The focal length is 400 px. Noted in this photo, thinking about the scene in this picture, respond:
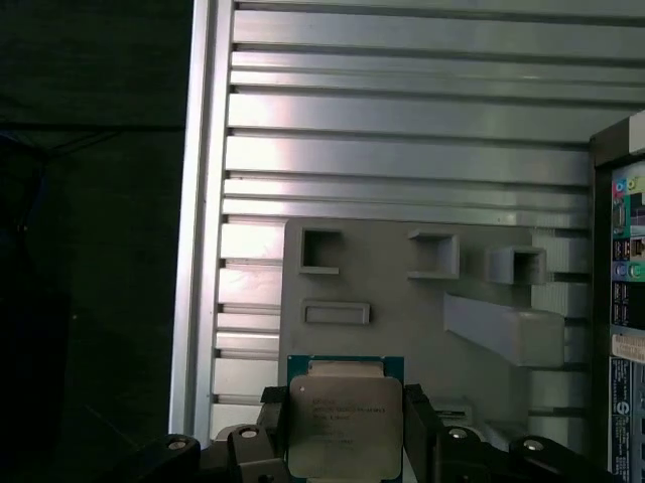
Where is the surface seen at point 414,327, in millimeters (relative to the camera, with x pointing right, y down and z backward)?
(82, 71, -347)

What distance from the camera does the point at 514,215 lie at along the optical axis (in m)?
0.359

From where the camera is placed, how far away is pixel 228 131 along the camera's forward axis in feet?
1.202

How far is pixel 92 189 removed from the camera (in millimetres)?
1222

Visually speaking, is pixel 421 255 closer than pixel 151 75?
Yes

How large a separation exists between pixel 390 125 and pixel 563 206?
0.569 ft

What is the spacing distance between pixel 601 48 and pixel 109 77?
133.3 centimetres

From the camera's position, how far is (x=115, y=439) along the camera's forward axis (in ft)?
3.855

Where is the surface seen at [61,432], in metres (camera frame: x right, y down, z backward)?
(-0.768, 0.555, -1.175)

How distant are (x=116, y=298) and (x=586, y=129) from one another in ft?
4.036

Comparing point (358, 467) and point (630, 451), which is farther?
point (630, 451)

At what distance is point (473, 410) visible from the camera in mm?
343

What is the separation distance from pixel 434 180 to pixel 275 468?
313mm

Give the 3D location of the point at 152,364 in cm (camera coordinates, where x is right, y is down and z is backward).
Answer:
(-49.9, 35.5, -118.3)

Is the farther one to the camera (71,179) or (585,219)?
(71,179)

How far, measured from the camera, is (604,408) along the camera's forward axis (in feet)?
1.094

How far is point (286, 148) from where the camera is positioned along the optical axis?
363 millimetres

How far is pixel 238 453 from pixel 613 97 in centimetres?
43.5

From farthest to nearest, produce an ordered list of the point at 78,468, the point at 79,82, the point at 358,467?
the point at 79,82, the point at 78,468, the point at 358,467

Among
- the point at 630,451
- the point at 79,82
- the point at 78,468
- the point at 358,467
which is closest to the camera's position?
the point at 358,467

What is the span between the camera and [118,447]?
1175mm

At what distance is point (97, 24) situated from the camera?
1.270 metres

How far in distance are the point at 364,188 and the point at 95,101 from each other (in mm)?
1233
